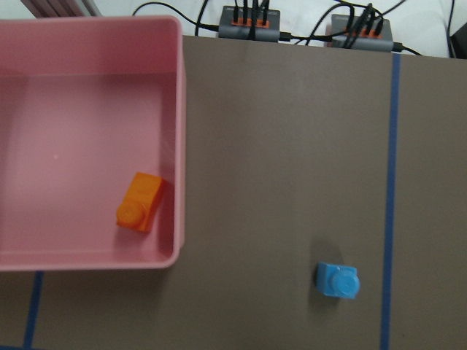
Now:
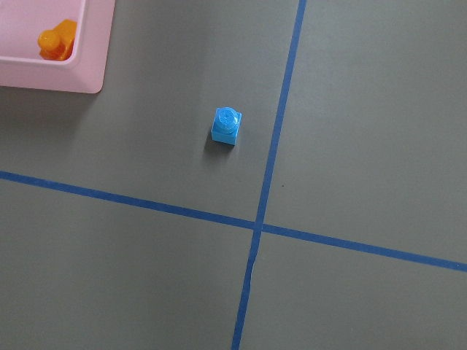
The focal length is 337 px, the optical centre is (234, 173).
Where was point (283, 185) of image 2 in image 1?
[404, 334]
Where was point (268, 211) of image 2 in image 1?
out of view
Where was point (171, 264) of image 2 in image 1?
out of view
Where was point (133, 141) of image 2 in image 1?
[228, 301]
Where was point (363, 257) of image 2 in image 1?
out of view
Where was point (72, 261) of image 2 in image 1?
out of view
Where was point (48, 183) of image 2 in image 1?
out of view
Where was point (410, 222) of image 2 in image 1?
out of view
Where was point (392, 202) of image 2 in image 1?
out of view
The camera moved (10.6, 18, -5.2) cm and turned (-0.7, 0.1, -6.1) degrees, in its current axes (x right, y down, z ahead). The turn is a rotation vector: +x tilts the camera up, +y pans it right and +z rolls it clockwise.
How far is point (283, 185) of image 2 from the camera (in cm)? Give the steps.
Match in image 1: (404, 334)
Lens distortion: small
With the camera's turn undone = (404, 334) rotated by (0.7, -0.1, 6.1) degrees = (385, 346)
Parallax in y = 346 − 185 = 161 px
Pixels from centre = 346 − 173 = 173 px
Depth = (focal length × move down − pixels from centre × move ahead) / parallax = (337 × 18 − 173 × (-5.2)) / 161 = (6066 − (-899.6)) / 161 = 6965.6 / 161 = 43.3 cm
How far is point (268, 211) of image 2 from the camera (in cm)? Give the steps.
Match in image 1: out of view, so can't triangulate
Depth ≈ 42.4 cm
